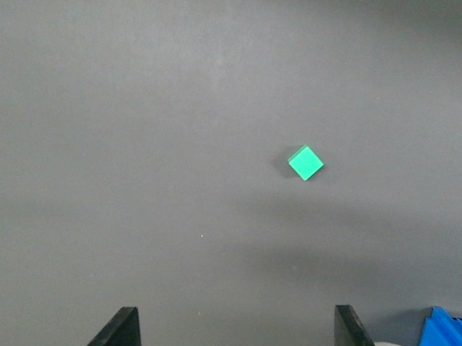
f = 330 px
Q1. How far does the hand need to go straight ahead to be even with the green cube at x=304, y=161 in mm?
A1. 329 mm

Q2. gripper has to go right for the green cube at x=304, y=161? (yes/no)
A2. yes

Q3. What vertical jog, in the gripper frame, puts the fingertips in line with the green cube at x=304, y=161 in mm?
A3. 92 mm up

